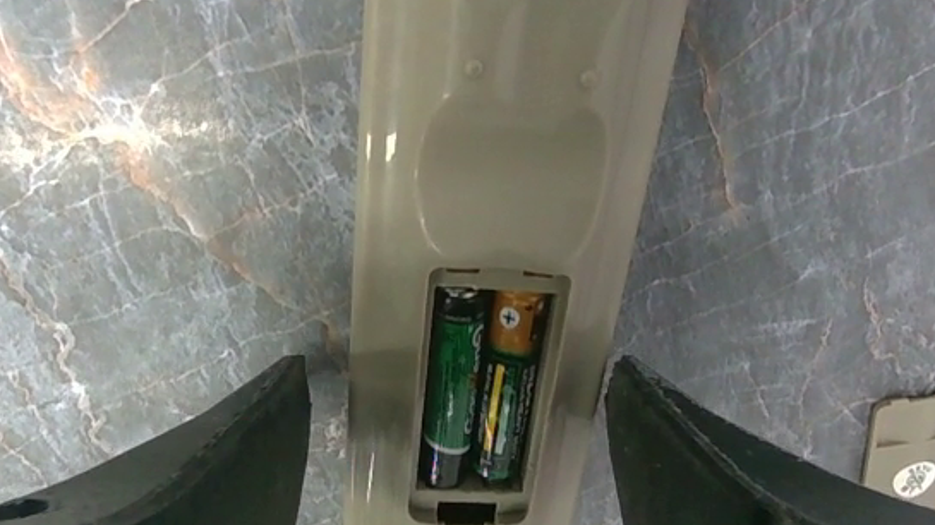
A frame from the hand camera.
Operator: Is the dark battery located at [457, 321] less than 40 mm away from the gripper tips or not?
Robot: yes
